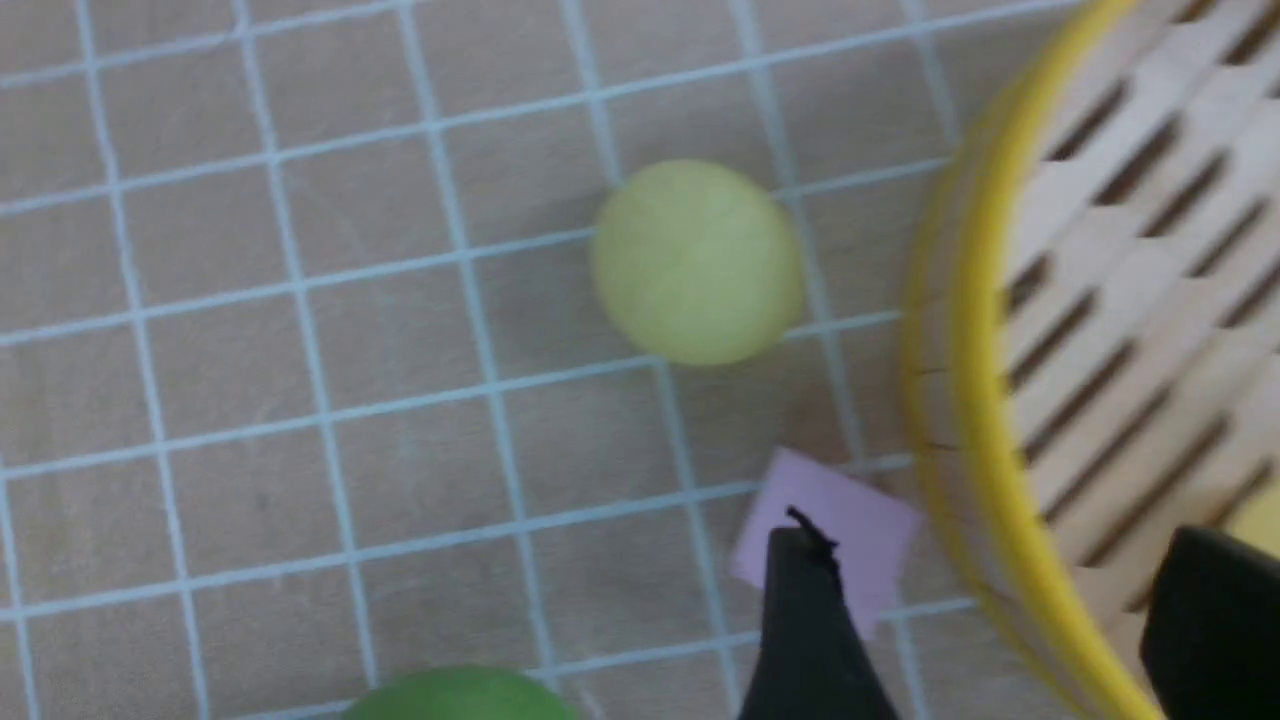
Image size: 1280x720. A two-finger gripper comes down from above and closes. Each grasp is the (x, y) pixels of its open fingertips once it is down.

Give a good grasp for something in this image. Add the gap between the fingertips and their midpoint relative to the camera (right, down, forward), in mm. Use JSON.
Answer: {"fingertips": [[564, 266], [830, 291]], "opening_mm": 72, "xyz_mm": [14, -25, 244]}

